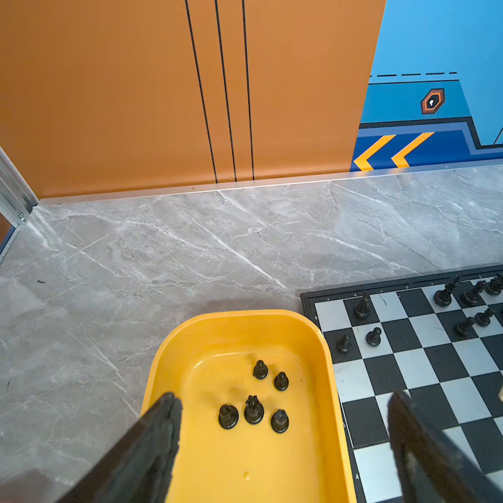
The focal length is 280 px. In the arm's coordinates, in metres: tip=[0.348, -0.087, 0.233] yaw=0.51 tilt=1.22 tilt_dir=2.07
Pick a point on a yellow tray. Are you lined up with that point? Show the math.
Yellow tray: at (245, 463)
Going straight down, the gripper lands at: (272, 485)
Offset right in the picture ~ -0.025 m
Offset up in the picture ~ 0.015 m
Picture right, in the arm's axes = (cos(yaw), sin(yaw)) = (cos(0.51), sin(0.51)) = (0.873, 0.488)
Picture up, in the arm's axes = (-sin(yaw), cos(yaw)) = (-0.488, 0.873)
Move = offset right * picture right + offset up * picture up = -0.025 * (0.873, 0.488) + 0.015 * (-0.488, 0.873) = (-0.029, 0.001) m
New position = tip + move = (0.348, -0.087) + (-0.029, 0.001) = (0.319, -0.086) m
Distance to move = sqrt((-0.029)**2 + 0.001**2) = 0.029 m
Lined up (within 0.02 m)? 0.029 >= 0.02, so no
